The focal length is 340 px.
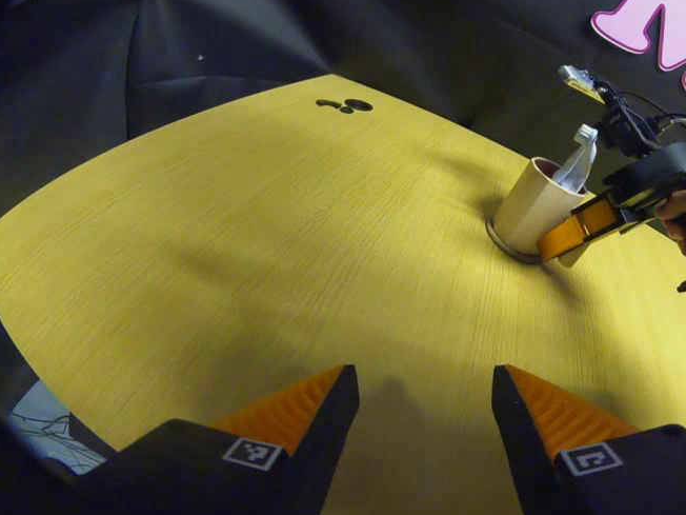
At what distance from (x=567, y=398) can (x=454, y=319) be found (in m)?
0.165

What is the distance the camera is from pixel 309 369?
0.682 ft

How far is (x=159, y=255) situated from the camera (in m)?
0.237

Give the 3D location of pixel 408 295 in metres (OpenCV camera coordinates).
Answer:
(0.053, 0.036, 0.275)

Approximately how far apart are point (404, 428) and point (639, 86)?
0.675m

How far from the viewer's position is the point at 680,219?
0.575ft

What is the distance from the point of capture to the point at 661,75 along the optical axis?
0.296 metres

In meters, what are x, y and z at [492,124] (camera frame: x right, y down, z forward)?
(0.294, -0.306, 0.582)

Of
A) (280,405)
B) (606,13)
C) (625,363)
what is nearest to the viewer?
(280,405)

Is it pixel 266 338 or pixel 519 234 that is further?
pixel 519 234

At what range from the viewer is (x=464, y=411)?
202 mm

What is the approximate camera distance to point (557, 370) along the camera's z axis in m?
0.237

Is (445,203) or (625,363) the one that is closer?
(625,363)

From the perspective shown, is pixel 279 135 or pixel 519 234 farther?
pixel 279 135

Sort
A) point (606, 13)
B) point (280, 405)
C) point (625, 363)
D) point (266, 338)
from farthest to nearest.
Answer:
1. point (606, 13)
2. point (625, 363)
3. point (266, 338)
4. point (280, 405)

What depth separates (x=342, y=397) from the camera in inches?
5.19

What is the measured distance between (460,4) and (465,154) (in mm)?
318

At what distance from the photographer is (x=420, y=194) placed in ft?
1.293

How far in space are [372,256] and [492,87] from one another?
48.5cm

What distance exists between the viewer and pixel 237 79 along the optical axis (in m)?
0.615

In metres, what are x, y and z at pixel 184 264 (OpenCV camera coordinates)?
(-0.123, 0.009, 0.240)

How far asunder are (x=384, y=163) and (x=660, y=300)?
0.491 m

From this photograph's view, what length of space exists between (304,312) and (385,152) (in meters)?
0.308
